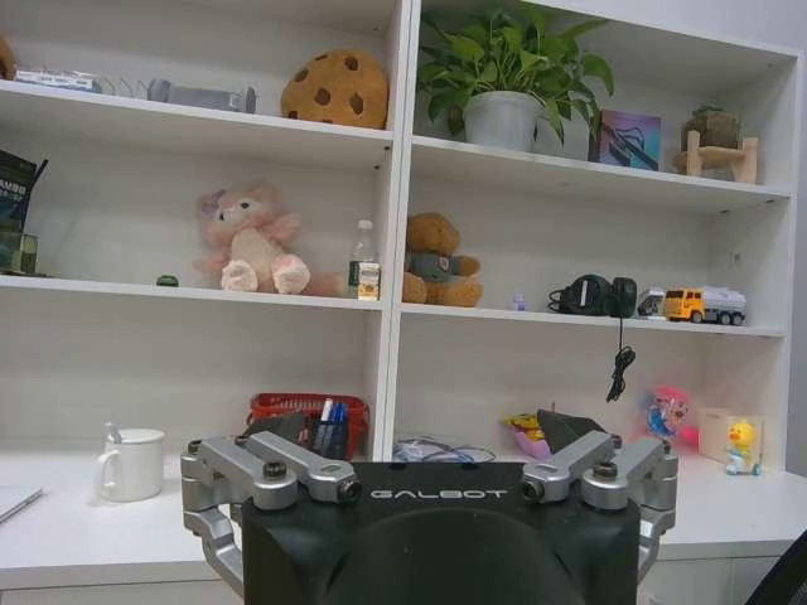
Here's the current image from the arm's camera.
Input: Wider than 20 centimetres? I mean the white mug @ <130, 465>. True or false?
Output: False
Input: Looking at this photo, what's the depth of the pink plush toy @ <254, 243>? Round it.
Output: The depth is 106 centimetres.
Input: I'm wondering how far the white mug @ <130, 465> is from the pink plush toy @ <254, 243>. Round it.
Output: Roughly 50 centimetres in a straight line.
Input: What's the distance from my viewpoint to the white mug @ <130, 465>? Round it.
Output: Its depth is about 77 centimetres.
